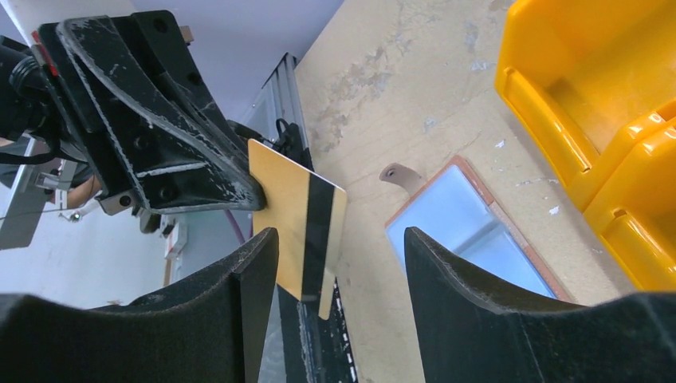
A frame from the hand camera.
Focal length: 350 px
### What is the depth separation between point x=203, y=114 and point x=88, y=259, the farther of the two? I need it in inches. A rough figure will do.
Roughly 82 inches.

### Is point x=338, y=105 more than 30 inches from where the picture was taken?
Nope.

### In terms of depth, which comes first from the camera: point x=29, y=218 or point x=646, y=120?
Point x=646, y=120.

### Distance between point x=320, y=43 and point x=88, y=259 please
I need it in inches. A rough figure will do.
Roughly 96 inches.

